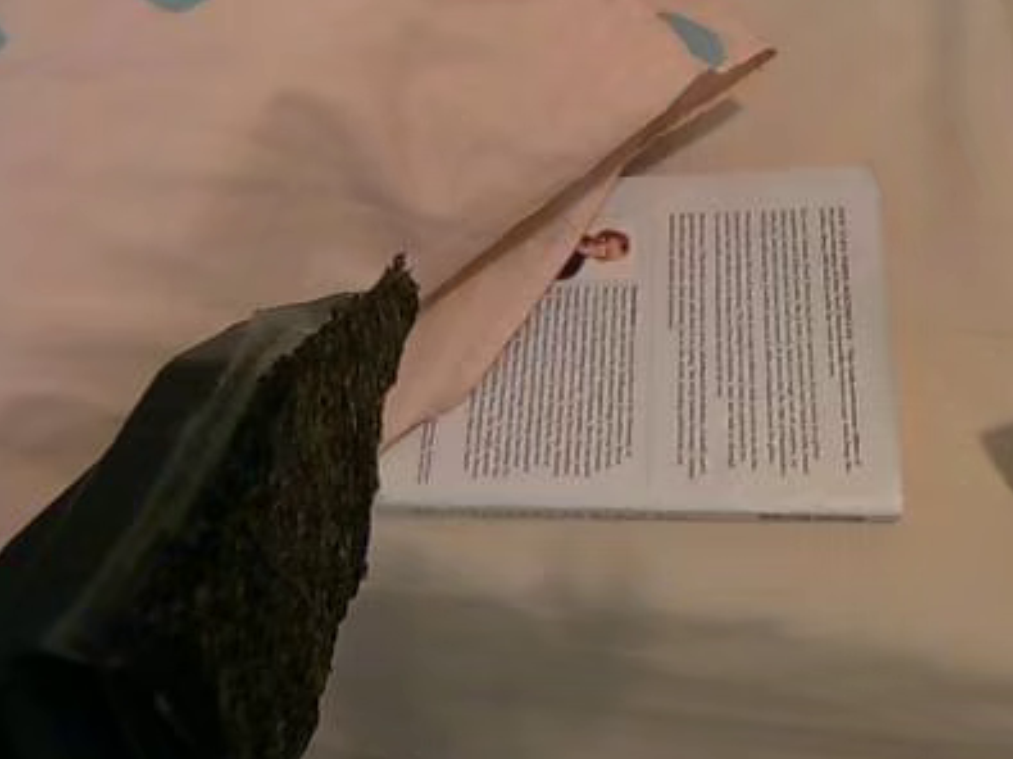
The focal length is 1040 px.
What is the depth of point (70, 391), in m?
0.324
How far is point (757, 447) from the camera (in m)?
0.390
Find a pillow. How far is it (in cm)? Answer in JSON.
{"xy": [196, 26], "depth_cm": 33.7}
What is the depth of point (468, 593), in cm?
38.6
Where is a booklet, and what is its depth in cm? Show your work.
Pixel: (703, 365)
Edges: (639, 178), (639, 514)
Size in the image = 514 - 178 = 336 px
Actual size ≈ 14.0 cm
Depth = focal length * actual size / size in the image = 1040 * 14.0 / 336 = 43.3 cm
